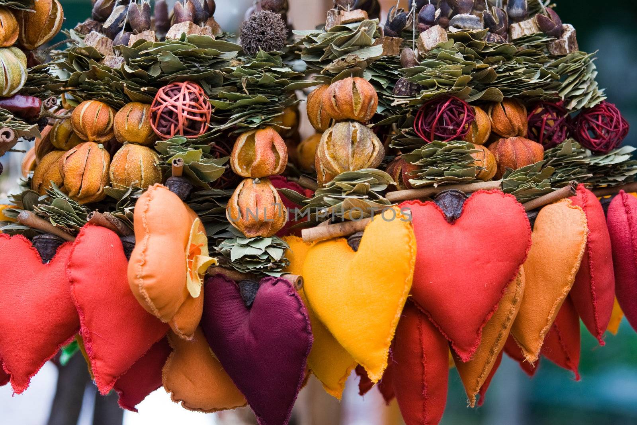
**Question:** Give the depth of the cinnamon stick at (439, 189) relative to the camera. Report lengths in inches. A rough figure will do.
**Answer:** 24

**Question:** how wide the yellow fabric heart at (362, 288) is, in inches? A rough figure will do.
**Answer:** 4

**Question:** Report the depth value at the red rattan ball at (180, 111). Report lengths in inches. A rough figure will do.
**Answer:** 24

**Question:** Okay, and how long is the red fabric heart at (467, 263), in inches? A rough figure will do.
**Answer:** 4

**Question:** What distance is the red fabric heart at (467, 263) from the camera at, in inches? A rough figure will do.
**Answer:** 23

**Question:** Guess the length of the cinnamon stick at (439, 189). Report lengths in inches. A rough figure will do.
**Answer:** 3

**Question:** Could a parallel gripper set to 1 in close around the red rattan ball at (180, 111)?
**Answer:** no

